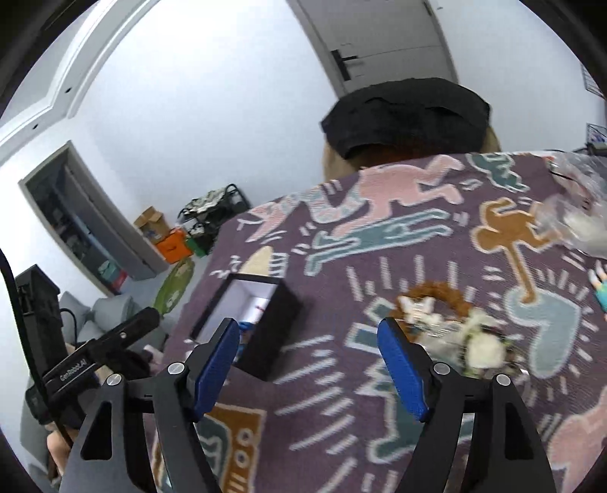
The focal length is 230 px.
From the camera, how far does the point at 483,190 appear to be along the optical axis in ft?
0.970

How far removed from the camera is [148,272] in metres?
2.489

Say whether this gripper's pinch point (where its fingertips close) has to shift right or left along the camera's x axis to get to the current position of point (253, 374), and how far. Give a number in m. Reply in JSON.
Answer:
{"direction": "left", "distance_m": 0.060}

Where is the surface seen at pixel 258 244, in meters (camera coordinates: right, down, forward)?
(-0.097, -0.033, 0.460)

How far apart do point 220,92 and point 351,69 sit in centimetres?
90.7

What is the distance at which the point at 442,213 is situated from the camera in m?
0.309

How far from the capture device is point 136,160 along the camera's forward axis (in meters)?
1.630

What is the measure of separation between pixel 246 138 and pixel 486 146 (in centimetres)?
156.0

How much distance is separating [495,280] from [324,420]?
0.789ft

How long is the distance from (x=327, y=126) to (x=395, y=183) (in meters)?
0.317

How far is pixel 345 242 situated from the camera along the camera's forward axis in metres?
0.356

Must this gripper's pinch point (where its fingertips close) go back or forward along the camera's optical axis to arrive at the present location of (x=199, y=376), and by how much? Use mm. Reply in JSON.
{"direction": "back", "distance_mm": 57}

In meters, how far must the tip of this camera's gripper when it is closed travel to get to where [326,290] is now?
0.180

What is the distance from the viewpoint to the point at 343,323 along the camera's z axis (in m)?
0.263

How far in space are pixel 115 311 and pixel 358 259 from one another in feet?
5.258

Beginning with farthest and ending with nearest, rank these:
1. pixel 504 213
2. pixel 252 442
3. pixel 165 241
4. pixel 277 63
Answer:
pixel 165 241 → pixel 277 63 → pixel 504 213 → pixel 252 442

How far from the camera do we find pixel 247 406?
23.0cm

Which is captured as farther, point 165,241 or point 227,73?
point 165,241

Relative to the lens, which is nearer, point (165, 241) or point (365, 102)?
point (365, 102)

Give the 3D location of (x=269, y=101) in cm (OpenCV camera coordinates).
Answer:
(-25.4, -108.8, 130.6)

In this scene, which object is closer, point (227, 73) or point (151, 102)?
point (227, 73)

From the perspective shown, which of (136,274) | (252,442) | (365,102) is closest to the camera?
(252,442)

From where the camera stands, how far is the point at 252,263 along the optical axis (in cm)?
42.1

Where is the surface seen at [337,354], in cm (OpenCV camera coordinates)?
(3.2, 10.1, 23.9)

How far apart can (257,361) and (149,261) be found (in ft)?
9.360

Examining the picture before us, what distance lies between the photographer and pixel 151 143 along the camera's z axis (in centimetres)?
152.0

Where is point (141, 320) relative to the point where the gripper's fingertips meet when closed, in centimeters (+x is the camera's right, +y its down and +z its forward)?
(-12.9, 1.0, 1.4)
